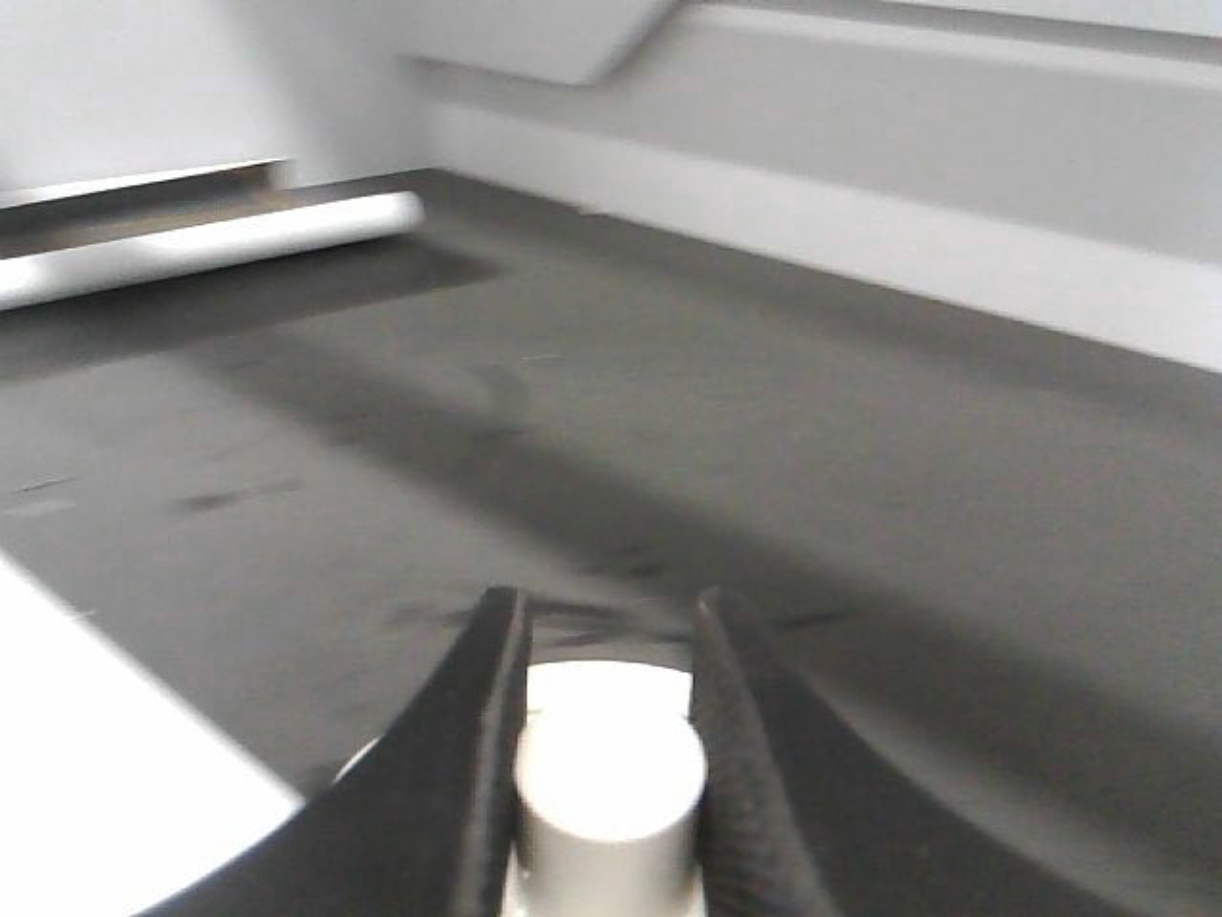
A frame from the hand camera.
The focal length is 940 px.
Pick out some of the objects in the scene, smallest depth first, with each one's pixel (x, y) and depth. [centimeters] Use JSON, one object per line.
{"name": "white cylindrical tube", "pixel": [610, 797], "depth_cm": 9.4}
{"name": "white board", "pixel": [119, 795], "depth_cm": 29.2}
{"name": "white board", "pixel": [550, 41], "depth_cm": 97.4}

